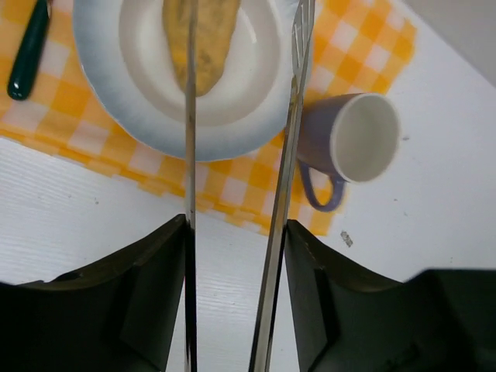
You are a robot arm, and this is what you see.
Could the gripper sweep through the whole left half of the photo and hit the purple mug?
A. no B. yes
A

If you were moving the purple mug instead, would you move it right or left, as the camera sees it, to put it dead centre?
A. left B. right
A

